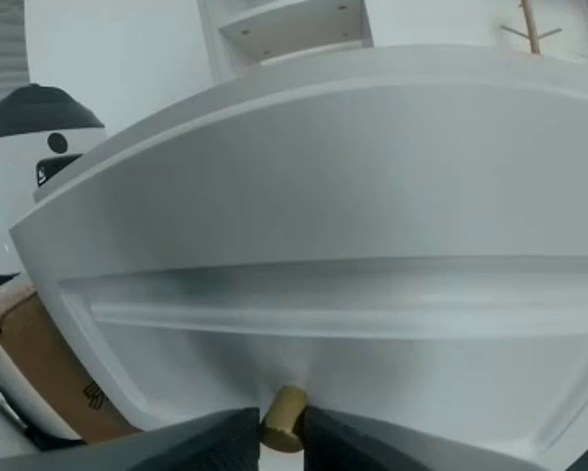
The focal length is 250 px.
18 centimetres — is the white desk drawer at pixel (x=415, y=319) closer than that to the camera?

yes

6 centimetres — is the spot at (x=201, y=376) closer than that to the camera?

no

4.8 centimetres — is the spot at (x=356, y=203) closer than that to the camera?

no

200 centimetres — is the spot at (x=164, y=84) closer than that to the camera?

yes

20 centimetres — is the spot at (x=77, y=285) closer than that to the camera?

yes

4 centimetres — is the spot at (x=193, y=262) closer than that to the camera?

no

